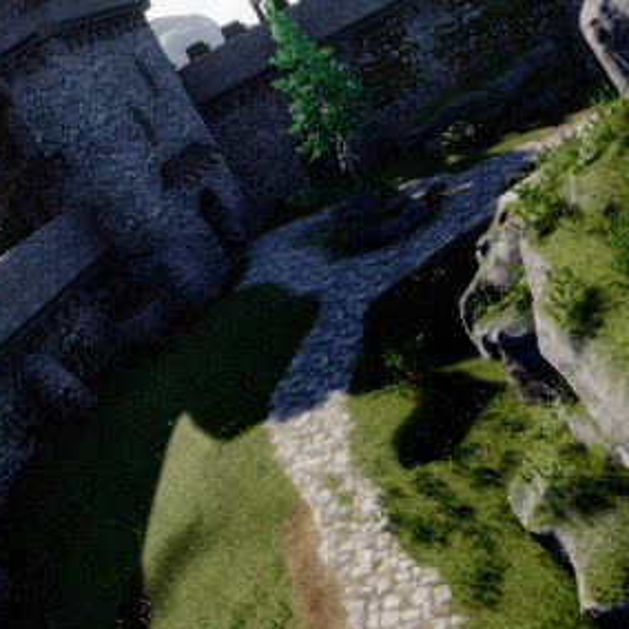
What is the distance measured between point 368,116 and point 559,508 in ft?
115

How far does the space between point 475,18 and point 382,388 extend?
28568 millimetres

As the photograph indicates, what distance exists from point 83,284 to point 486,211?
1968cm

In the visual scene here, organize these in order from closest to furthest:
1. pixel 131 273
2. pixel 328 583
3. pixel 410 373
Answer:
pixel 328 583
pixel 410 373
pixel 131 273

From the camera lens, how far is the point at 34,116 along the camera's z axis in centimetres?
3229

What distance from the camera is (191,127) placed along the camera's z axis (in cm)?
3930

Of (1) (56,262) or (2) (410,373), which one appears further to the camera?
(1) (56,262)

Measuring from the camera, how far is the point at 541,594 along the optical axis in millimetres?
11033

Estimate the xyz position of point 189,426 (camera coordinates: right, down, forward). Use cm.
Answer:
(-409, 351, 2305)

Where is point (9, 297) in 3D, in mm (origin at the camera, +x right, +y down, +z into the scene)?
(-12242, -764, 27985)

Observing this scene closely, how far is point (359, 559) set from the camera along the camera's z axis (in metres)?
13.9

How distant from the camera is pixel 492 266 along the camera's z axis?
1675 cm

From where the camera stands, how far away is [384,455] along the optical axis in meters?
16.3

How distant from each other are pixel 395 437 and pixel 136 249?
71.9ft

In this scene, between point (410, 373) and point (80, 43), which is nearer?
point (410, 373)

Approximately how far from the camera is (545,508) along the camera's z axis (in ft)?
38.9

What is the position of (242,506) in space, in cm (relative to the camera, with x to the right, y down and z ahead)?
(-189, 482, 1849)

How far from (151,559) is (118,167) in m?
19.7

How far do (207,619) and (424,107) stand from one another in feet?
96.8

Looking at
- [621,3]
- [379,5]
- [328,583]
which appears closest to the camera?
[328,583]

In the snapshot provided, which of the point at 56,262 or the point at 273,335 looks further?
the point at 56,262

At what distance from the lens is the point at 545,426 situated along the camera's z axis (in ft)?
44.9

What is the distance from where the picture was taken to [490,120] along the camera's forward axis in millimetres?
35531
